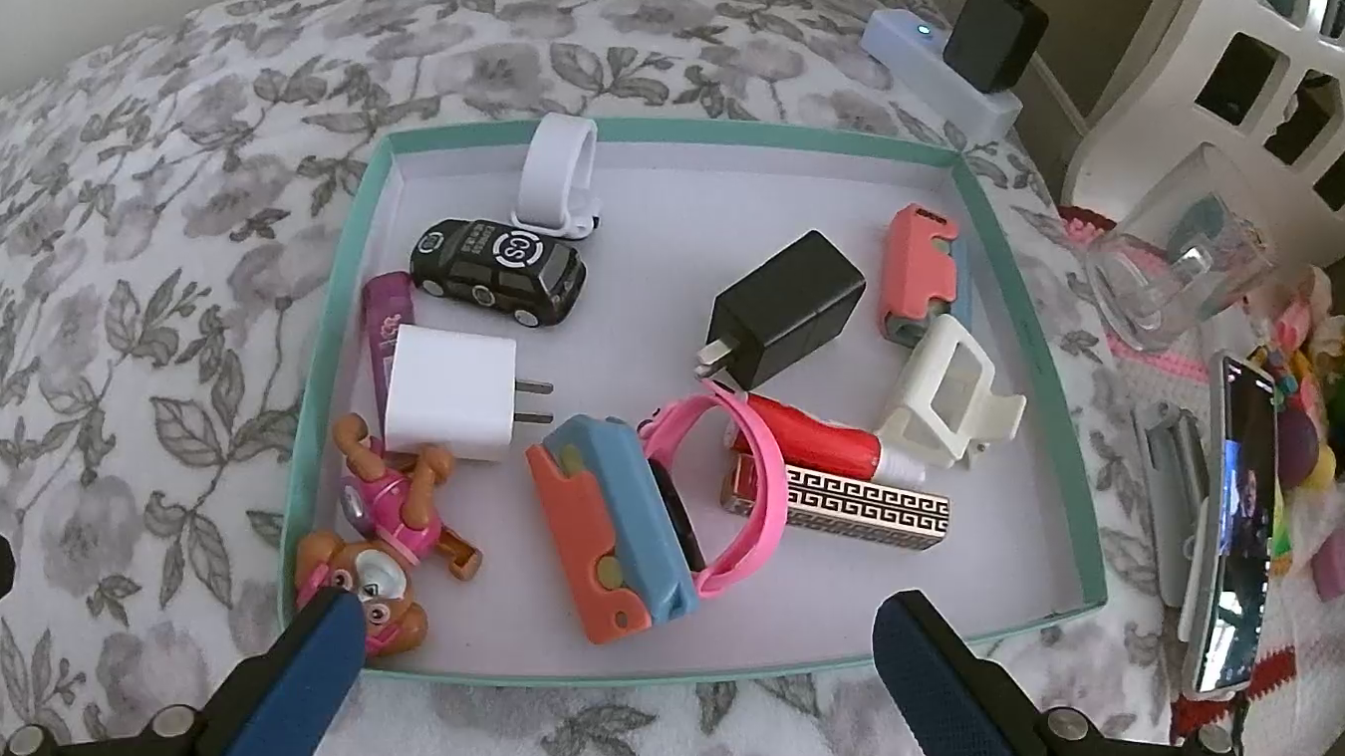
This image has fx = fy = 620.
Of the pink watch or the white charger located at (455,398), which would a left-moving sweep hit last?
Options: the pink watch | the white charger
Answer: the white charger
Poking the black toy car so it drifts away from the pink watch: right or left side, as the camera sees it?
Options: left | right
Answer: right
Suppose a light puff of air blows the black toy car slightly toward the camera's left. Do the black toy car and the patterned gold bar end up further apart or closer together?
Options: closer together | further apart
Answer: further apart
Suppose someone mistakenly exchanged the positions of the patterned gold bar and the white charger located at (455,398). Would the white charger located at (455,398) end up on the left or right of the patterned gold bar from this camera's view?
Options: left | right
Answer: right
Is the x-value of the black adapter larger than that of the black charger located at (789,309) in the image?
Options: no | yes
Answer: yes
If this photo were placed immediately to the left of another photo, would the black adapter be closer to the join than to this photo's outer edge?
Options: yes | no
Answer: yes
